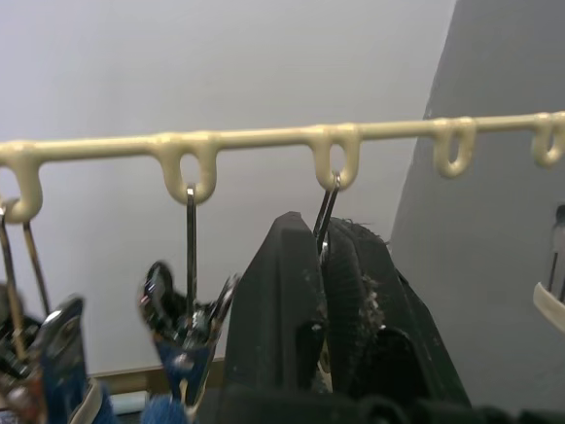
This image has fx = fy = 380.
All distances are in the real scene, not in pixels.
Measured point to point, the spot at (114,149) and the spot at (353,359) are 87 millimeters apart.
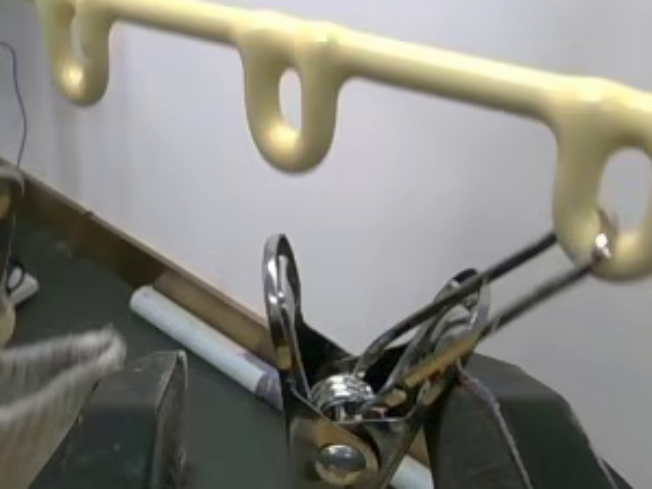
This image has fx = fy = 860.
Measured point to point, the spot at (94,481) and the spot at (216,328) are 1278 millimeters apart.
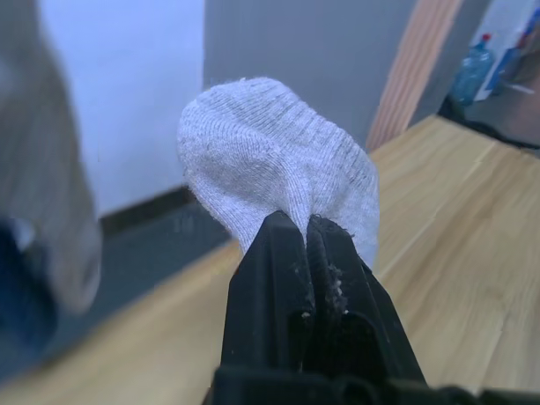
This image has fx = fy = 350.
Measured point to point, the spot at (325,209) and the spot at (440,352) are 175 millimeters apart.
